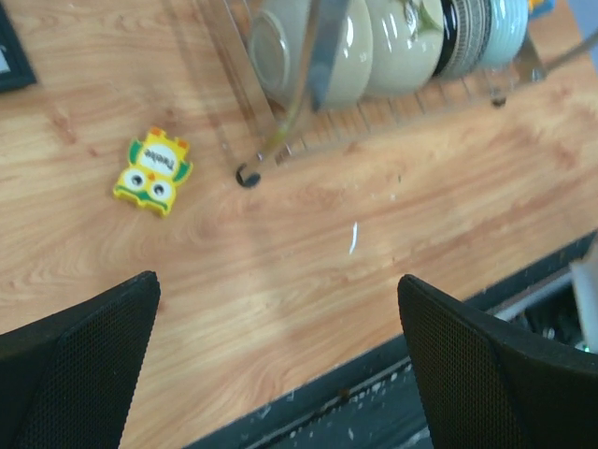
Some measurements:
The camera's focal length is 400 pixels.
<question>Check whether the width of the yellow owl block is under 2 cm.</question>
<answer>no</answer>
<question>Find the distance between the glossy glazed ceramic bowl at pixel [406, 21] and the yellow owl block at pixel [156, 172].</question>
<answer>~23.5 cm</answer>
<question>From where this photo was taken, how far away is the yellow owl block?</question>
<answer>~34.1 cm</answer>
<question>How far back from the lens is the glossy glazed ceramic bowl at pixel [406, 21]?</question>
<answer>~31.2 cm</answer>
